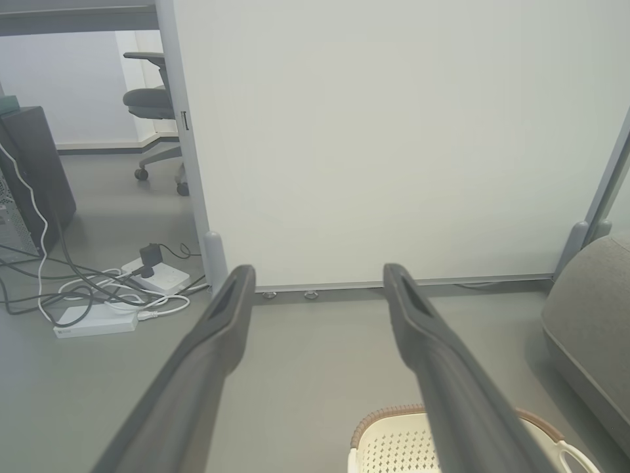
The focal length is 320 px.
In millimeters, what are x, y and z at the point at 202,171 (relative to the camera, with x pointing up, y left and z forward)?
(139, 241, 703)

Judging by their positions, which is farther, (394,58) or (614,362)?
(394,58)

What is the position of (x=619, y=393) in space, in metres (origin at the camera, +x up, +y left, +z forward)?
(-0.251, -0.490, 0.465)

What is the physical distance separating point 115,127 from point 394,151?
8.725ft

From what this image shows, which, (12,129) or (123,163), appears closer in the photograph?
(12,129)

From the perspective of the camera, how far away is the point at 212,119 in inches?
25.75

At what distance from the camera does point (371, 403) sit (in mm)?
630

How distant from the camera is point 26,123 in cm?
119.5

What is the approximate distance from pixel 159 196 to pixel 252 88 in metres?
1.32

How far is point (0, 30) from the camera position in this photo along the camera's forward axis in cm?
88.8

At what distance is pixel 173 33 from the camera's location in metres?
0.58

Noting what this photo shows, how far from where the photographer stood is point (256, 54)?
605mm

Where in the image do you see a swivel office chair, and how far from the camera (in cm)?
(151, 104), 168.9 cm

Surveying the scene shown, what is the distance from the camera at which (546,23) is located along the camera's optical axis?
1.974 feet

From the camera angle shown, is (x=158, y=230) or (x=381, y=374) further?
(x=158, y=230)

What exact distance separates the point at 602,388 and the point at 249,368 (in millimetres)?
675

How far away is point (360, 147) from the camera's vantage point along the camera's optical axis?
2.291 feet

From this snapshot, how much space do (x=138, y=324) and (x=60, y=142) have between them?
2.56 m
